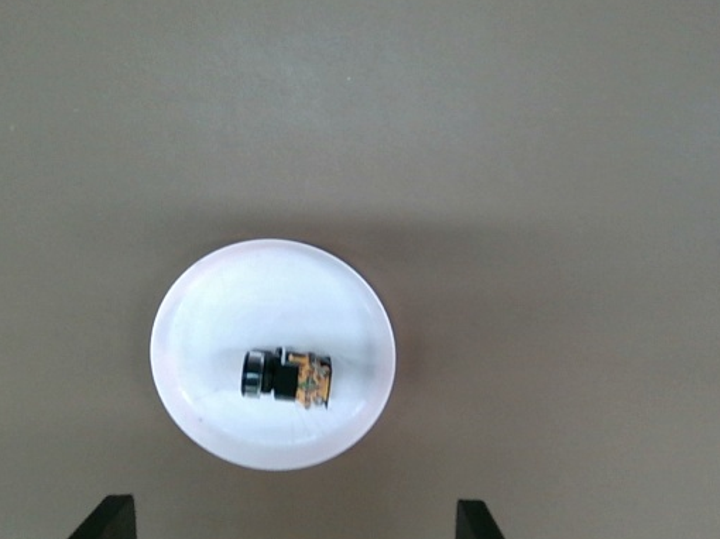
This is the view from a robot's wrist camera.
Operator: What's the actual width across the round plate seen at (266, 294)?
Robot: 18.3 cm
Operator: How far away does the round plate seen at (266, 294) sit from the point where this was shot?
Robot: 41.3 cm
